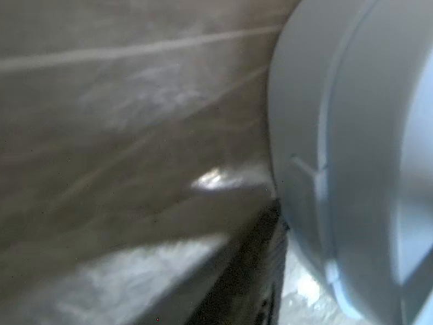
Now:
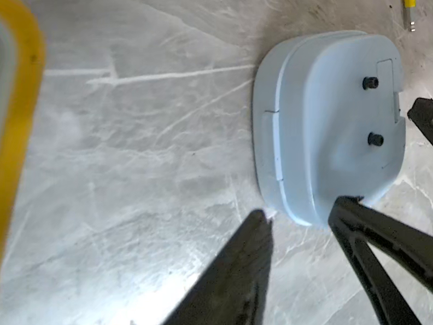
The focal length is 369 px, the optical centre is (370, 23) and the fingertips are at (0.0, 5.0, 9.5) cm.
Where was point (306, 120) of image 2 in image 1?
[404, 158]
